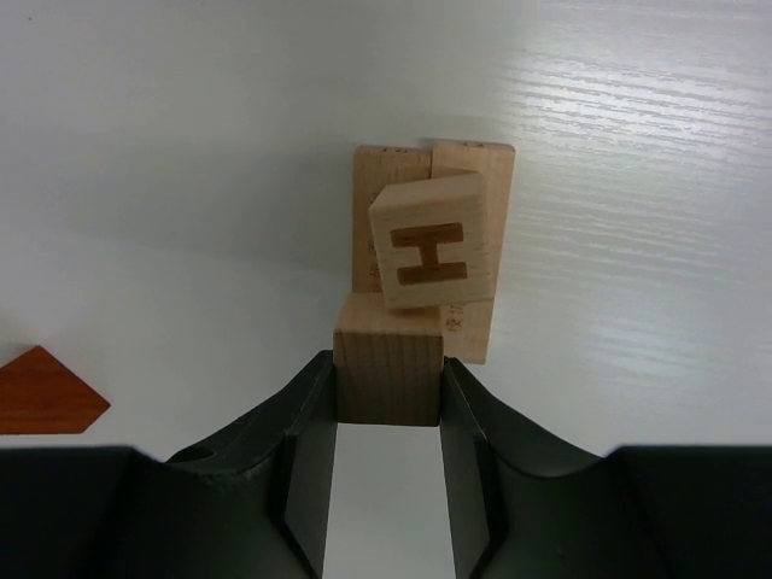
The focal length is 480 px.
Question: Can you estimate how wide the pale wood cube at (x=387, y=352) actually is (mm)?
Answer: 29 millimetres

